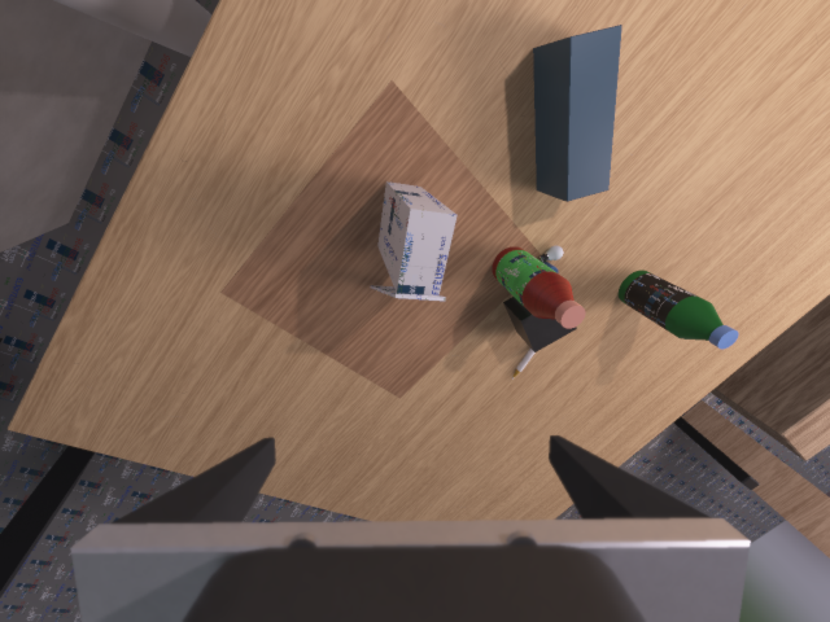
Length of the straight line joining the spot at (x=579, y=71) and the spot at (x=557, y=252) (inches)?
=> 9.0 inches
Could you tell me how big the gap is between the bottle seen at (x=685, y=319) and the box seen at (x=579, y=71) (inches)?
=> 8.3 inches
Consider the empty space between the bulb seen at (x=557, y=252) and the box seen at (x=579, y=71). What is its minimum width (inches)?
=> 3.4 inches
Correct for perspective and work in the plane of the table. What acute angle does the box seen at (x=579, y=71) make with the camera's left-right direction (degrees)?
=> 78 deg
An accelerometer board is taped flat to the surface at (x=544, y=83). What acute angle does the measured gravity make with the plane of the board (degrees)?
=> 0 deg
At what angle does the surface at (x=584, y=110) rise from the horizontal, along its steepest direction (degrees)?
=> 0 deg
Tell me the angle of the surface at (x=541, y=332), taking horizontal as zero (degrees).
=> 0 deg
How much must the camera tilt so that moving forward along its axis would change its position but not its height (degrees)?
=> 58 deg
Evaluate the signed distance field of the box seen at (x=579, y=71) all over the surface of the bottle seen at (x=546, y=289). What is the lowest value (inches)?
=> 3.2 inches
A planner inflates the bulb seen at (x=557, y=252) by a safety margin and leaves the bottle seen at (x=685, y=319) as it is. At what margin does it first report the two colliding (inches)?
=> 6.0 inches
